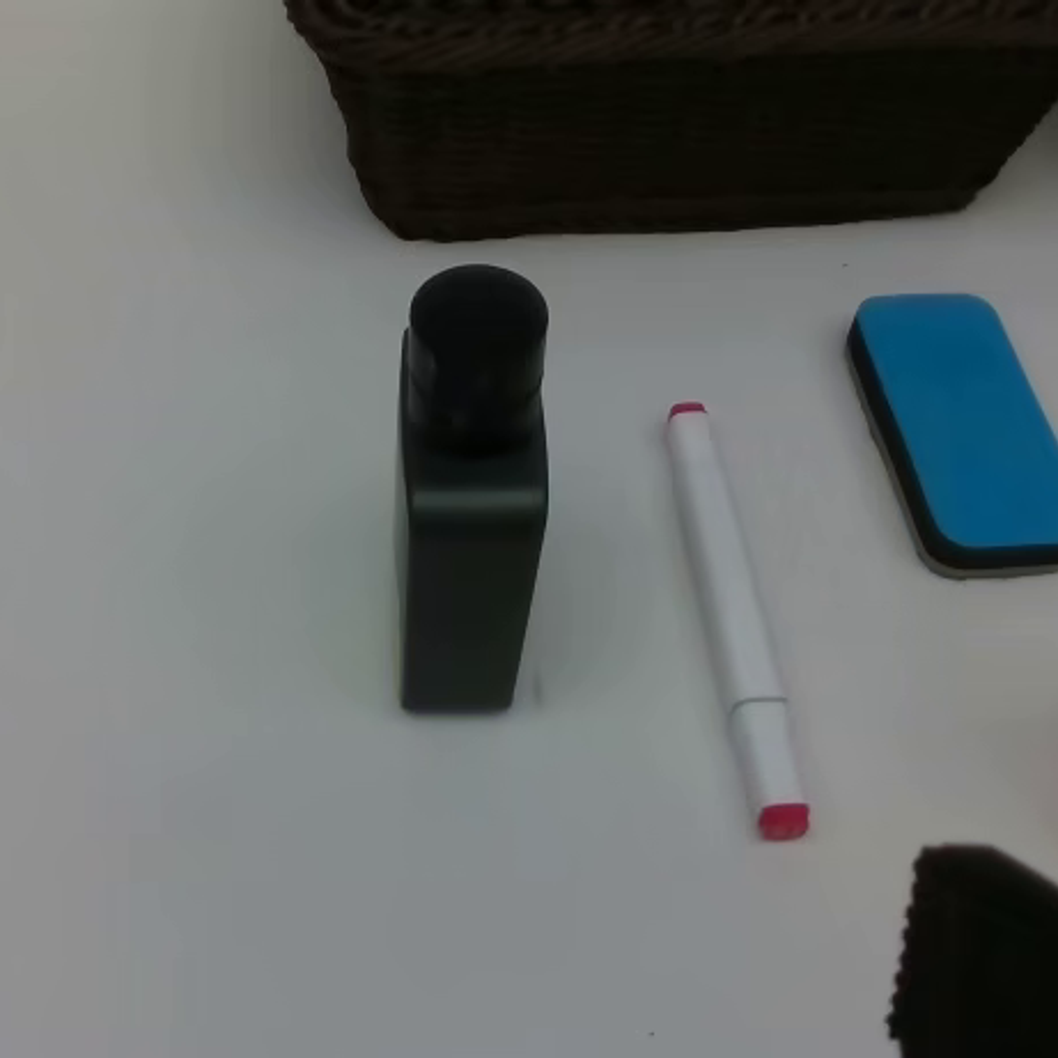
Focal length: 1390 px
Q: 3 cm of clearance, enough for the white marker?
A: yes
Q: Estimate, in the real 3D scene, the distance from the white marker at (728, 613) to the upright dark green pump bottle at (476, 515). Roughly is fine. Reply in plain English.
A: approx 12 cm
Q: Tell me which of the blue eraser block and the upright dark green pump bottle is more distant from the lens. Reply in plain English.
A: The blue eraser block is farther.
